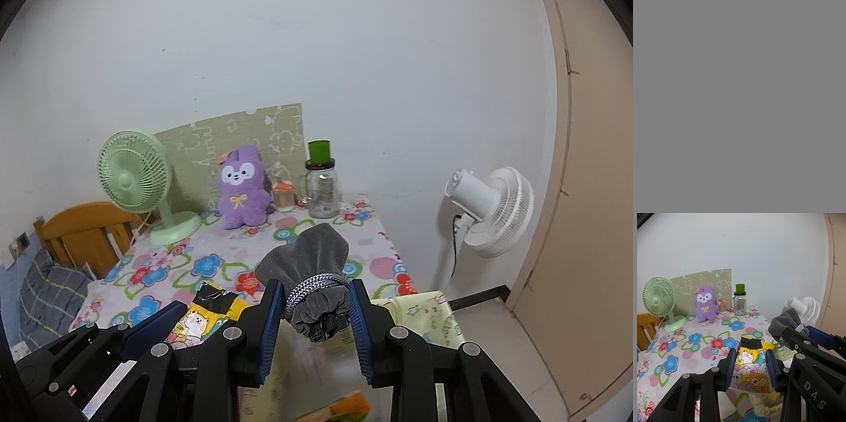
(1) The pouch located at <785, 323> and the point at <739, 256>: which of them is farther from the lens?
Solution: Between the pouch located at <785, 323> and the point at <739, 256>, the more distant from the lens is the point at <739, 256>.
(2) nearer the camera? the yellow cartoon-print packet located at <753, 367> or the purple plush toy located at <705, 306>
Solution: For the yellow cartoon-print packet located at <753, 367> versus the purple plush toy located at <705, 306>, closer to the camera is the yellow cartoon-print packet.
(3) Report the depth value at the green-lidded jar located at <740, 303>. I need it in meters. A rough figure will do.
Solution: The z-distance from the camera to the green-lidded jar located at <740, 303> is 0.57 m.
(4) Of the table located at <687, 351> and the point at <683, 310>, which lies nearer to the camera?
Solution: Of the table located at <687, 351> and the point at <683, 310>, nearest the camera position is the table located at <687, 351>.
(5) Tell me how far into the scene the point at <794, 267> sits, measured from the camera. I need it in meters. A rough figure will do.
Solution: In camera coordinates, the point at <794, 267> has a depth of 0.68 m.
(6) is the point at <773, 374> nearer to camera compared to the point at <771, 322>
True or false?
Solution: True
(7) From the camera, how far is the point at <805, 349>? I need it in meters. A rough figure will do.
Solution: Looking through the camera, the point at <805, 349> is about 0.06 m away.
